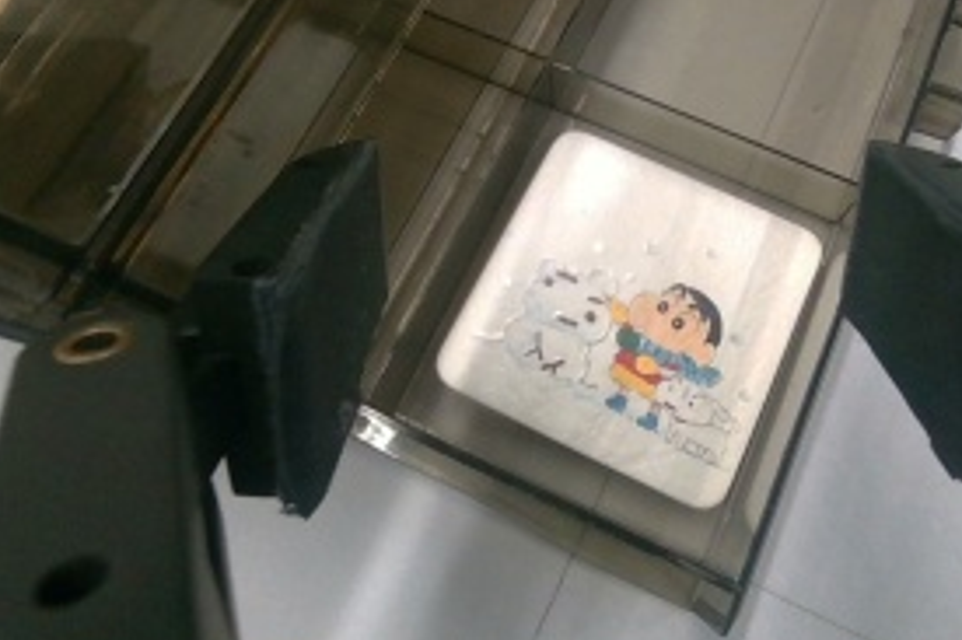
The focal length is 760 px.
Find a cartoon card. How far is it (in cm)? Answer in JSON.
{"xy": [617, 337], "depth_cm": 14.8}
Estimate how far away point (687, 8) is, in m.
0.173
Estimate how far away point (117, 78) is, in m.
0.078
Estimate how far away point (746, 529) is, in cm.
13.7
